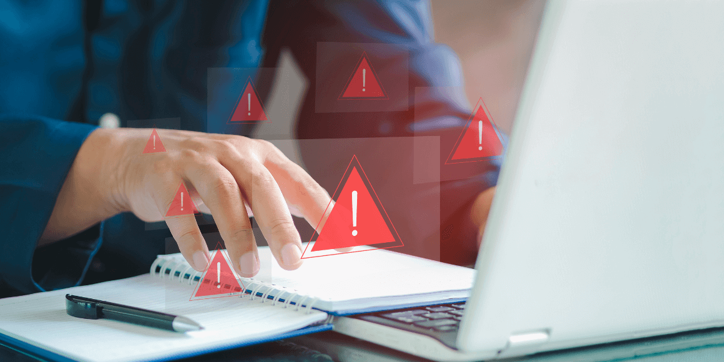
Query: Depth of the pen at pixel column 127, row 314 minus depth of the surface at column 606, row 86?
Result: ~8.1 cm.
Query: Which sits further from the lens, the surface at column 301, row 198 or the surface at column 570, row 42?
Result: The surface at column 301, row 198.
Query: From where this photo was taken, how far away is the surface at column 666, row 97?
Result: ~46.2 cm.
